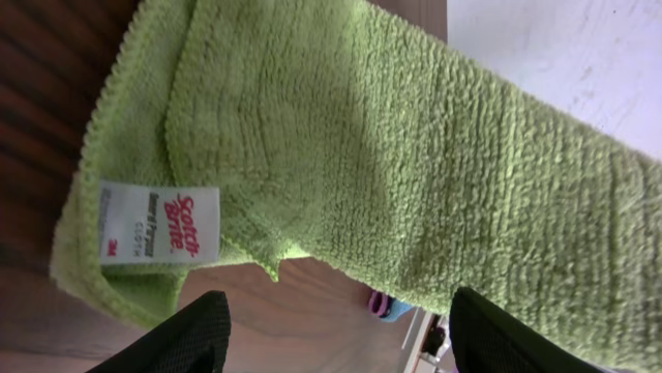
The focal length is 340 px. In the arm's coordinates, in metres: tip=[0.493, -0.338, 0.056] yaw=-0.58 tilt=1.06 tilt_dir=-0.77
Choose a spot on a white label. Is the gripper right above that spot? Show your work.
White label: pixel (159, 222)
Spot straight below the gripper: (222, 252)
Offset right in the image ≈ -0.014 m
Offset up in the image ≈ 0.021 m
Image right, in the arm's axes = (cos(yaw), sin(yaw)) = (cos(-0.58), sin(-0.58)) = (0.836, -0.548)
Image up, in the arm's axes = (-sin(yaw), cos(yaw)) = (0.548, 0.836)
Move = offset right * image right + offset up * image up = -0.014 * (0.836, -0.548) + 0.021 * (0.548, 0.836) = (0.000, 0.025) m
Goal = tip + move = (0.493, -0.338) + (0.000, 0.025) = (0.493, -0.313) m
Length of the move = sqrt(0.000^2 + 0.025^2) = 0.025 m
Lined up (within 0.02 m)? 0.025 >= 0.02, so no
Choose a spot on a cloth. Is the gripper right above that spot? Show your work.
Cloth: pixel (394, 167)
Spot straight below the gripper: (222, 252)
Offset right in the image ≈ 0.048 m
Offset up in the image ≈ 0.020 m
Image right, in the arm's axes = (cos(yaw), sin(yaw)) = (cos(-0.58), sin(-0.58)) = (0.836, -0.548)
Image up, in the arm's axes = (-sin(yaw), cos(yaw)) = (0.548, 0.836)
Move = offset right * image right + offset up * image up = 0.048 * (0.836, -0.548) + 0.020 * (0.548, 0.836) = (0.051, -0.010) m
Goal = tip + move = (0.493, -0.338) + (0.051, -0.010) = (0.544, -0.348) m
Length of the move = sqrt(0.051^2 + (-0.010)^2) = 0.052 m
Lined up (within 0.02 m)? 0.052 >= 0.02, so no
